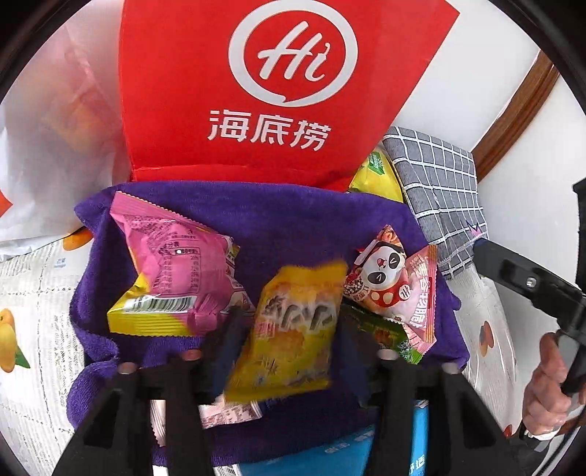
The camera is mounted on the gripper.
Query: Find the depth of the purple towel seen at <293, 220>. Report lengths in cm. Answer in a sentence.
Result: Measured from the camera, the purple towel seen at <293, 220> is 21.9cm away.
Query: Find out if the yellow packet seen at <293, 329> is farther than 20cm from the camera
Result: no
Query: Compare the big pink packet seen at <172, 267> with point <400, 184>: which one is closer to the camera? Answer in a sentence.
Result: Looking at the big pink packet seen at <172, 267> and point <400, 184>, what sits nearer the lens is the big pink packet seen at <172, 267>.
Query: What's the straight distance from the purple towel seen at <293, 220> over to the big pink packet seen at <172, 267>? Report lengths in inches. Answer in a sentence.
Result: The distance of the purple towel seen at <293, 220> from the big pink packet seen at <172, 267> is about 5.5in.
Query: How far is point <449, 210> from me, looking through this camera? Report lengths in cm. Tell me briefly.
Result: Point <449, 210> has a depth from the camera of 30.4cm.
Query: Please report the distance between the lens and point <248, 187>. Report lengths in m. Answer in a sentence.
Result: From where the picture was taken, point <248, 187> is about 0.190m away.
